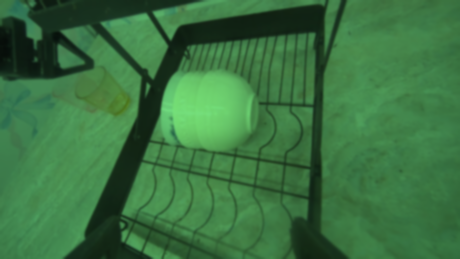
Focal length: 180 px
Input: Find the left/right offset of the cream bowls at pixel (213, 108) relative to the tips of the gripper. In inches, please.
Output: 0.5 to the right
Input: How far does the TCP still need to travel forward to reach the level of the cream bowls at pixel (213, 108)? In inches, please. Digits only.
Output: 5.6
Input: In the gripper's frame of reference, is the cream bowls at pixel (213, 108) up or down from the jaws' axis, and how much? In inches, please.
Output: 0.2 up
